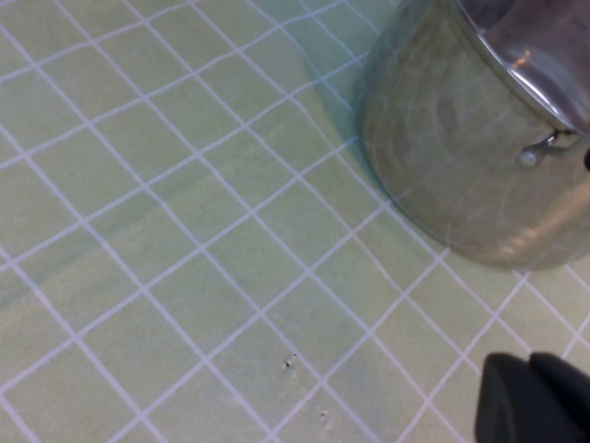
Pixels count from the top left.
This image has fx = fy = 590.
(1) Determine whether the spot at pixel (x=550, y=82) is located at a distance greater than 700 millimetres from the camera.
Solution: nope
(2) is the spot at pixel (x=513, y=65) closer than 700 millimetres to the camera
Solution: yep
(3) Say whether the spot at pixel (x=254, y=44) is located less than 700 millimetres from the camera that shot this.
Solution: yep
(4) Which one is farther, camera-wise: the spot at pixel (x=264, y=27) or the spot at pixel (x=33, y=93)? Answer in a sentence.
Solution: The farther one is the spot at pixel (x=264, y=27).
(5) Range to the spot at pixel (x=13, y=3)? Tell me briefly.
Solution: Approximately 359 millimetres.
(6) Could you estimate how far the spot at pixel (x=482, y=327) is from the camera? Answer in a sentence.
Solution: It's about 367 millimetres away.
